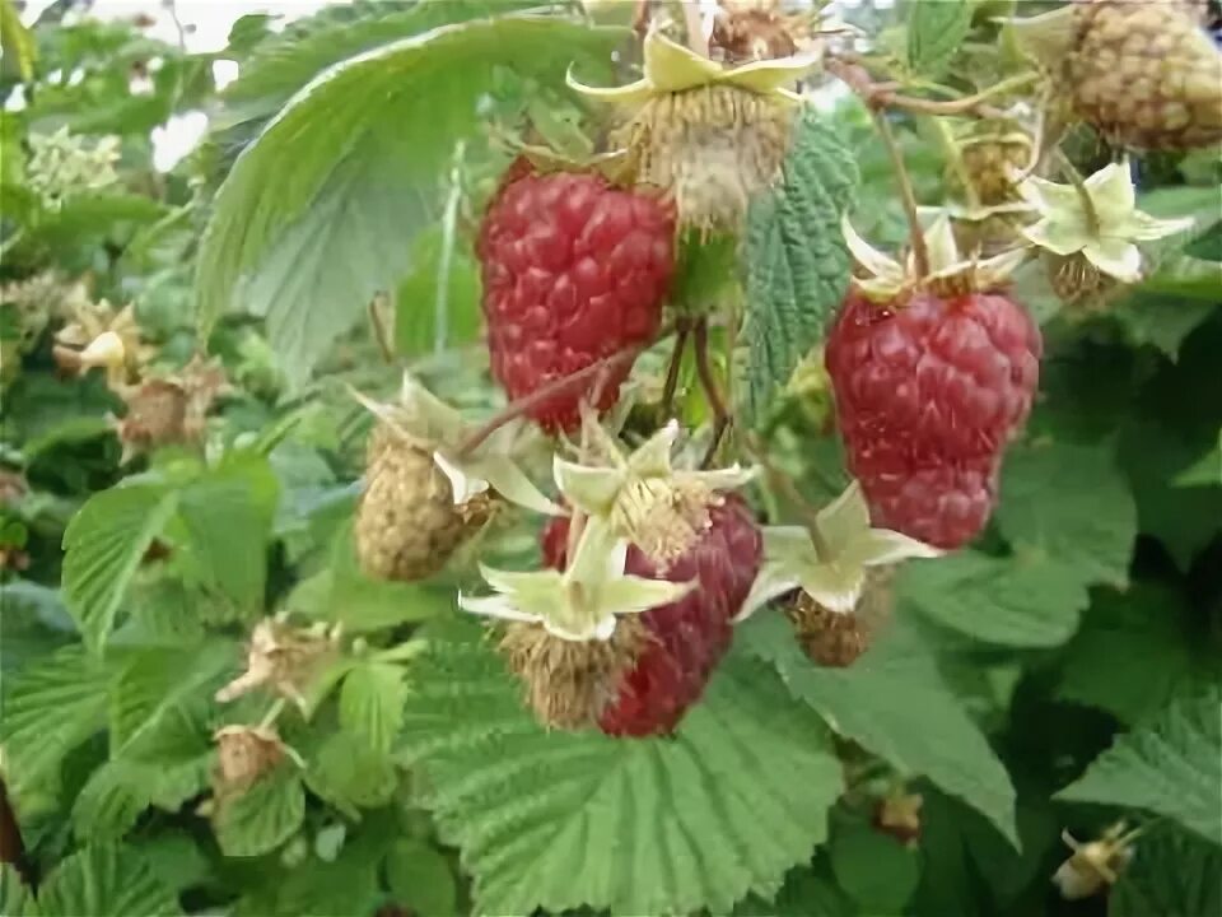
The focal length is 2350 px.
Q1. What's the as-the-crow-flies distance from the ripe red raspberry at column 570, row 283 to the surface at column 751, row 37 (mm)? A rough figure will do. Reply in plain English.
A1. Measured point to point, the ripe red raspberry at column 570, row 283 and the surface at column 751, row 37 are 28 mm apart.

Q2. Along the camera's optical axis, how much farther is the surface at column 722, row 776 than the fruit stalk at column 554, row 391 (mm)? A rough figure will do. Reply in plain English.
A2. The additional distance from the camera to the surface at column 722, row 776, beyond the fruit stalk at column 554, row 391, is 81 mm.

Q3. what depth is the ripe red raspberry at column 570, row 283 at
[mm] A rough figure will do. Reply in plain English.
A3. Looking through the camera, the ripe red raspberry at column 570, row 283 is about 215 mm away.

